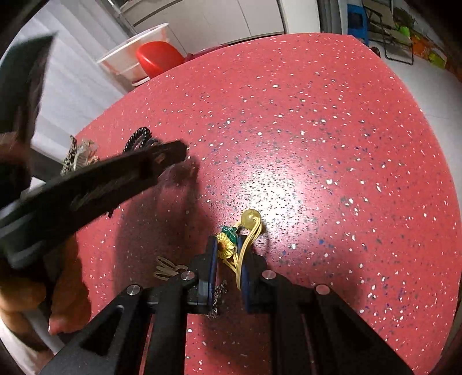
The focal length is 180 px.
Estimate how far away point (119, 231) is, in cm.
18.3
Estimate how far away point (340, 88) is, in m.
0.139
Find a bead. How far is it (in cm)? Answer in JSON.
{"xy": [247, 216], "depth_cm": 13.1}
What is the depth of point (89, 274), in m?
0.189
